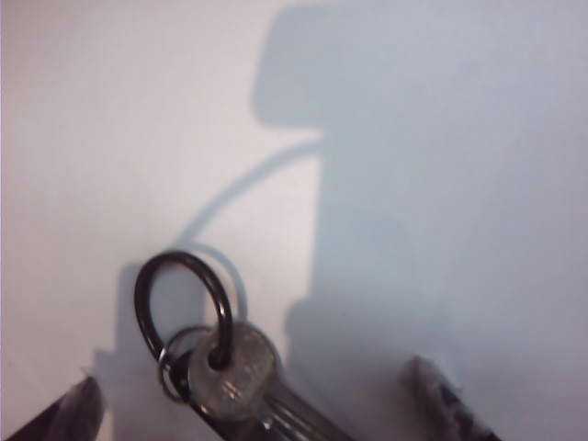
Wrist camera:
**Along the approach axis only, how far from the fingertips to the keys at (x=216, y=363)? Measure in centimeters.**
1.0 centimeters

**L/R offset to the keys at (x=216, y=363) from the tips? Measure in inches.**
left by 0.5 inches

